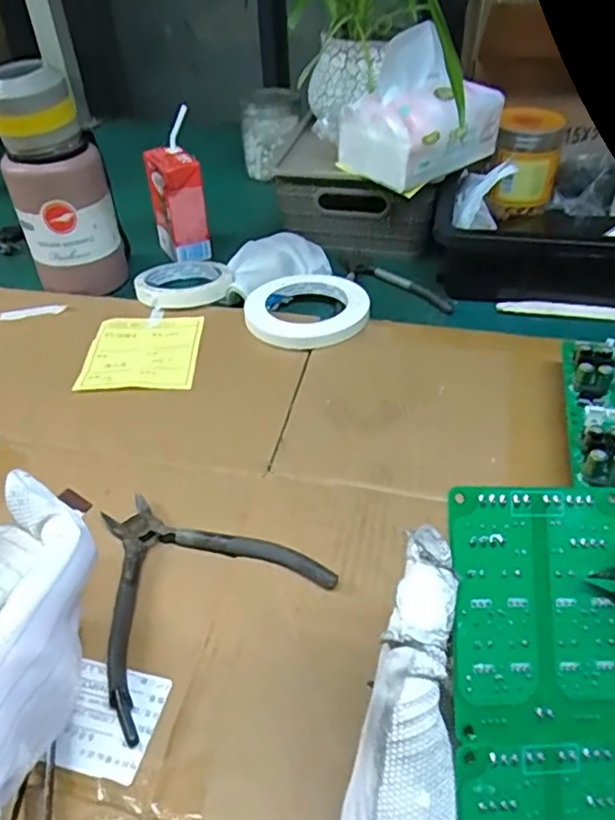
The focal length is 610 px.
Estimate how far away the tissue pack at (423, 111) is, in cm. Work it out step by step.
Endpoints: (444, 60), (338, 166)
Real size ≈ 15.0 cm
Size in pixels = sqrt((444 - 338)^2 + (166 - 60)^2) = 150 px
Depth = focal length * real size / size in pixels = 610 * 15.0 / 150 = 61.0 cm
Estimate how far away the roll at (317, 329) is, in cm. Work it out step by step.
Endpoints: (243, 312), (370, 312)
Real size ≈ 11.9 cm
Size in pixels = 370 - 243 = 127 px
Depth = focal length * real size / size in pixels = 610 * 11.9 / 127 = 57.2 cm
